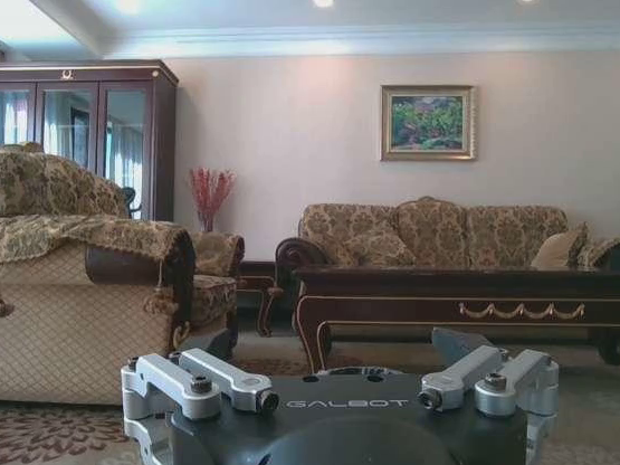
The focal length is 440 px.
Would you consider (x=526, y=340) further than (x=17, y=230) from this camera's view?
Yes

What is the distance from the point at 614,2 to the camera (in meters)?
3.424

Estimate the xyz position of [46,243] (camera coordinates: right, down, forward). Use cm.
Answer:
(-81.5, 3.3, 135.4)

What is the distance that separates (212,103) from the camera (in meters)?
3.886

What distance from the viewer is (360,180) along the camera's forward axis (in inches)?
148.76

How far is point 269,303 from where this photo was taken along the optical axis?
9.617 feet

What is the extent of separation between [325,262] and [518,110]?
2.257 meters

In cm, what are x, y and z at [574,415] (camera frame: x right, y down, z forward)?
(94.3, 65.1, 154.5)

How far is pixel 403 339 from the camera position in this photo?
9.202ft

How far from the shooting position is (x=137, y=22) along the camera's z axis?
378.2 cm

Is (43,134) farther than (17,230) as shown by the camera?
Yes

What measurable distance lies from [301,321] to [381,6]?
287.9cm

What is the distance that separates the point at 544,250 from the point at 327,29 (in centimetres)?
253.6

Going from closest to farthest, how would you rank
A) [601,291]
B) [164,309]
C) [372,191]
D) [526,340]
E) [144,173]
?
[164,309] < [601,291] < [526,340] < [144,173] < [372,191]

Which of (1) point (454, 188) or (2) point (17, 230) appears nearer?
(2) point (17, 230)

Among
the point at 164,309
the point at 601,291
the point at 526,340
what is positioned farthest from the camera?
the point at 526,340

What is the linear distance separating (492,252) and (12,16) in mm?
4000

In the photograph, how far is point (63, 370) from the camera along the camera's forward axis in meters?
1.476

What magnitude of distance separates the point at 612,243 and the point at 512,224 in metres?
0.760

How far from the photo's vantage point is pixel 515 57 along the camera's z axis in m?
3.756

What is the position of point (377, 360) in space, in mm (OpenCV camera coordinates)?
(361, 688, 2354)

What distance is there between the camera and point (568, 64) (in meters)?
3.727

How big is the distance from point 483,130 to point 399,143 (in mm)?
719
